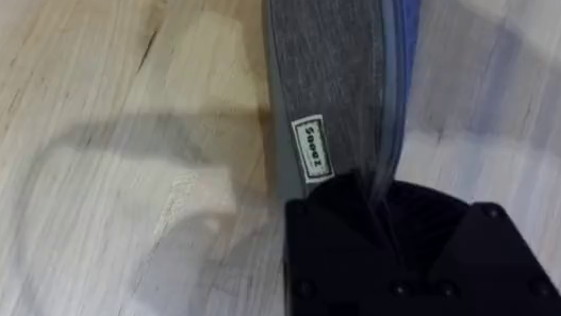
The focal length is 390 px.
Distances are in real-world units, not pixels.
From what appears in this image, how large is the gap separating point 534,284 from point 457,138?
0.643 feet

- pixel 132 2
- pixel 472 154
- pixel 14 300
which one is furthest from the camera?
pixel 472 154

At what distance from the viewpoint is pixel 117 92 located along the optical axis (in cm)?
24.5

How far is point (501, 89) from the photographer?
0.296 m

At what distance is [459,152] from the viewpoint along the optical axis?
28.5 centimetres

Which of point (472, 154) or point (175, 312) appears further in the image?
point (472, 154)

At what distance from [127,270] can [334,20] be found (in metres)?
0.190

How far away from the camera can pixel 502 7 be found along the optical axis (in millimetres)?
302

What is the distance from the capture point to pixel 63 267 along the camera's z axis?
231 mm

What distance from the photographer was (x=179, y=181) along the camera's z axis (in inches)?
9.74

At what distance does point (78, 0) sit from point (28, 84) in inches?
2.42

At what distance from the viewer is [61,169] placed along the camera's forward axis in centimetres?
23.5

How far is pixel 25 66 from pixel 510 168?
340 millimetres

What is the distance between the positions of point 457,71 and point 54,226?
29.3 cm

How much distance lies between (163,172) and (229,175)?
0.137 ft

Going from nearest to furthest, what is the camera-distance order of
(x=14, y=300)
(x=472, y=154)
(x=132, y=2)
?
(x=14, y=300)
(x=132, y=2)
(x=472, y=154)

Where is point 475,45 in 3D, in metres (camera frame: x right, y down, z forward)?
(0.147, -0.085, 0.295)

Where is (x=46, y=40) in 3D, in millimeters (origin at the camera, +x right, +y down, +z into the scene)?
(-145, -73, 240)

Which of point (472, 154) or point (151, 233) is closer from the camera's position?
point (151, 233)

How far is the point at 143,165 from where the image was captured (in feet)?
0.801

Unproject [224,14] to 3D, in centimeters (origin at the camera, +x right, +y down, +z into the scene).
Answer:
(-3.8, -9.7, 26.2)

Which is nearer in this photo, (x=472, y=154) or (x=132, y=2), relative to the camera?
(x=132, y=2)

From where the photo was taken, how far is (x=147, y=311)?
0.237m
